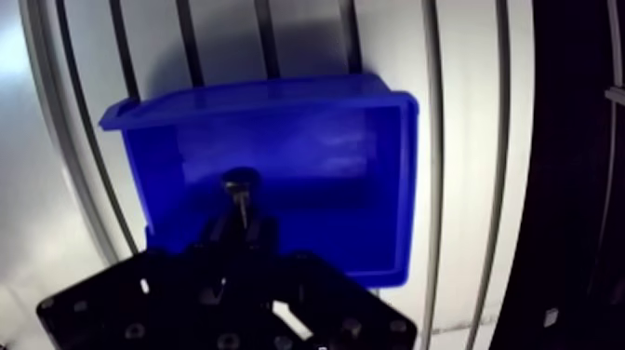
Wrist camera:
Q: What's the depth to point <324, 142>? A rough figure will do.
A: Roughly 23 centimeters.
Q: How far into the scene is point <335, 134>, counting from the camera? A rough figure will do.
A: Roughly 22 centimeters.
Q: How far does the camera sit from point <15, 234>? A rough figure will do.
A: Roughly 27 centimeters.
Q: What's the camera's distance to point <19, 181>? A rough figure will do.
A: Roughly 24 centimeters.
